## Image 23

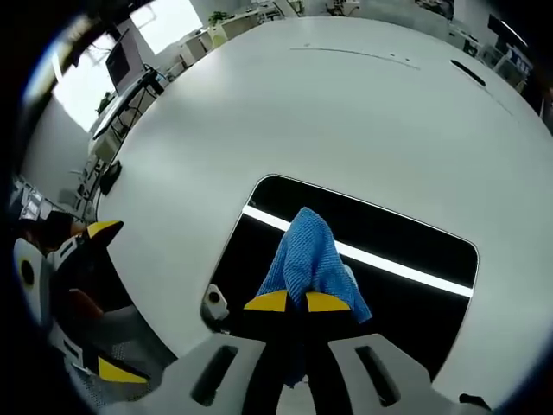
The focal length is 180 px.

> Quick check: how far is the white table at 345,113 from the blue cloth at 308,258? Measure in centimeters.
18.3
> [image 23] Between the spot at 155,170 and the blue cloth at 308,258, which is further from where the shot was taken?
spot at 155,170
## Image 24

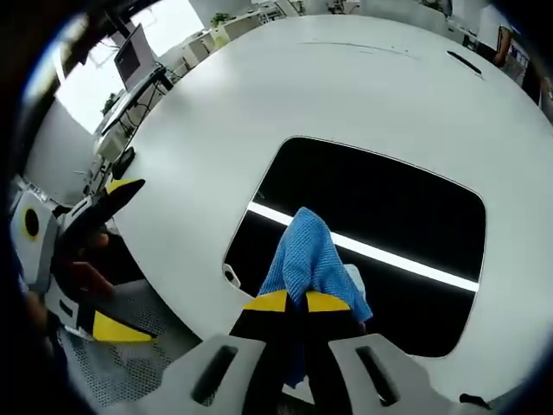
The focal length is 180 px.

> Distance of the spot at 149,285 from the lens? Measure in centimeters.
17.3
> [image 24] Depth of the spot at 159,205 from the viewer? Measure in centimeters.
21.7
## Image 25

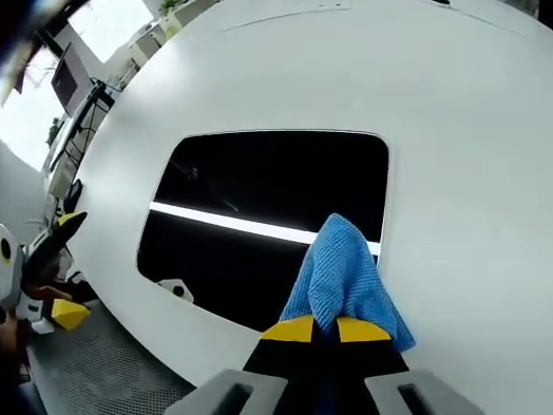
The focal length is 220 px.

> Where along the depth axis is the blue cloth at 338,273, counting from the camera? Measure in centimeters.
9.7
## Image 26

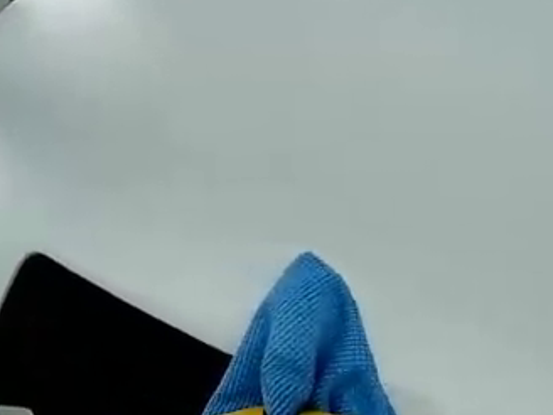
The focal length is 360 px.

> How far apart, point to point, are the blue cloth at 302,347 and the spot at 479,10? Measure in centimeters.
32.2
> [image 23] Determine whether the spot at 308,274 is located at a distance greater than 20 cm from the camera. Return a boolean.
false
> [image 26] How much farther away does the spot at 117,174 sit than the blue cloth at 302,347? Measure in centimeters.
9.1
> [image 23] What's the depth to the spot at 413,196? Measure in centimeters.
14.1
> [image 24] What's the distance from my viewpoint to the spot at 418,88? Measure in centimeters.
17.7
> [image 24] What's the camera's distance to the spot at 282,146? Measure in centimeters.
18.6
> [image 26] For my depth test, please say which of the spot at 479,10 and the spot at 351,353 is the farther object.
spot at 479,10
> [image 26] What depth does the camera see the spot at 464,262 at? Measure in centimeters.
14.7
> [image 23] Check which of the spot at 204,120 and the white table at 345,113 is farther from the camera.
spot at 204,120
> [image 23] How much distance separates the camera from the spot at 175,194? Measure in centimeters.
20.9
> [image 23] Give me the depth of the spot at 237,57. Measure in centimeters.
35.6
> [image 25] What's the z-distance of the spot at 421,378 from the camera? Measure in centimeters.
4.4
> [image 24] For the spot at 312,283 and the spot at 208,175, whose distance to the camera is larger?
spot at 208,175
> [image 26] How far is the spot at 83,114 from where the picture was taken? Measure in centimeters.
22.4
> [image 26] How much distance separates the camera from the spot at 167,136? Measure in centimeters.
20.0
